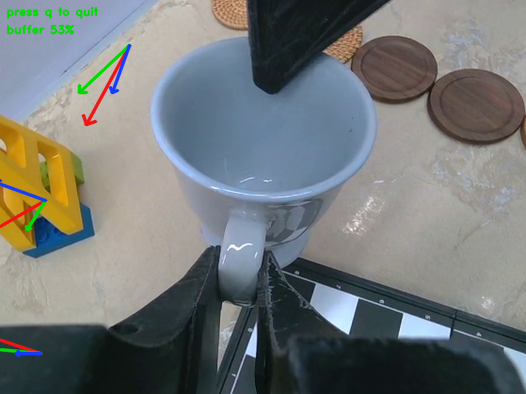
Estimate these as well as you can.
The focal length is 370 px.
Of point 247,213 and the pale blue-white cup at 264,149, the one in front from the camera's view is point 247,213.
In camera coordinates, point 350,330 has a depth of 0.285 meters.
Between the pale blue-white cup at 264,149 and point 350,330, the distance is 0.174 meters.
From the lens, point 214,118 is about 0.173 meters away.
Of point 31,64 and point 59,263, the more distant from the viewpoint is point 31,64.
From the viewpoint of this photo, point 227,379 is 0.281 meters away.
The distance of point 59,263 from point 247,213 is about 0.309 meters.
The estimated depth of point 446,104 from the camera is 0.371 meters.
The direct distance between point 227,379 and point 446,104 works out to 0.330 meters.
